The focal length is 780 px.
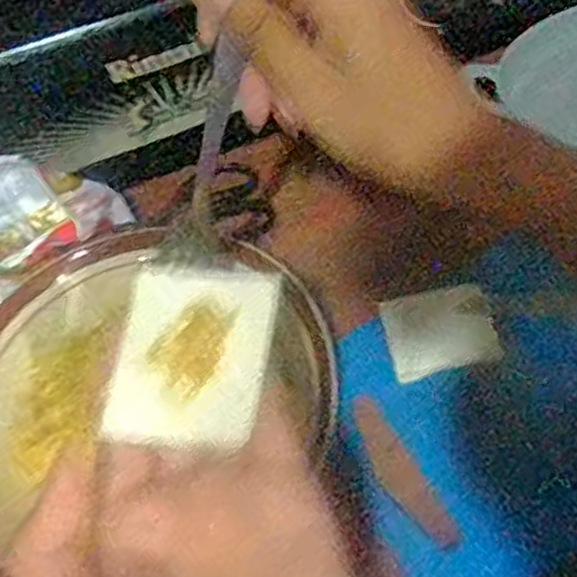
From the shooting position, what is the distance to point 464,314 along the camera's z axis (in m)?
0.40

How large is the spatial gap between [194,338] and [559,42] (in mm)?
352

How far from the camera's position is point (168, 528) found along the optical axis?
24.7cm

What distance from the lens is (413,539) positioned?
37.3 cm

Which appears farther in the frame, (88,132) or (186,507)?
(88,132)

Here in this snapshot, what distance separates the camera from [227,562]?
0.785 ft

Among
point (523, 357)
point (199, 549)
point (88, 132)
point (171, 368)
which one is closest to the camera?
point (199, 549)

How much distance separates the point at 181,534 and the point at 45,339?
19.6 centimetres

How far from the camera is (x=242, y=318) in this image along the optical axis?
0.28 meters

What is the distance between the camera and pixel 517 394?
14.92 inches

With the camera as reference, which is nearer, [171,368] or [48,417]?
[171,368]

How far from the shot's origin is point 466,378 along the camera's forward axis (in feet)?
1.29

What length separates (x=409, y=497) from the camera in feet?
1.25

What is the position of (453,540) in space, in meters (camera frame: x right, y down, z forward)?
(0.078, 0.117, 0.370)

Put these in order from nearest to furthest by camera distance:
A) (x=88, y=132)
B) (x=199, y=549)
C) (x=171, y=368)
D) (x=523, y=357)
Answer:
(x=199, y=549)
(x=171, y=368)
(x=523, y=357)
(x=88, y=132)

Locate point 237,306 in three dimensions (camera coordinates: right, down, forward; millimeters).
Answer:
(-16, 5, 276)

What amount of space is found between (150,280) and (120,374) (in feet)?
0.11

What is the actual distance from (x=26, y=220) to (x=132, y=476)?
241 millimetres

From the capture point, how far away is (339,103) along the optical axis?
24.5 cm

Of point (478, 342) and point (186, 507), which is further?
point (478, 342)

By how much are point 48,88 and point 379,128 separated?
255 mm

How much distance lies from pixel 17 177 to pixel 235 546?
28.3 centimetres

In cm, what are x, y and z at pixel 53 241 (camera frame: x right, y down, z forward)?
(-12.0, -2.6, 42.9)
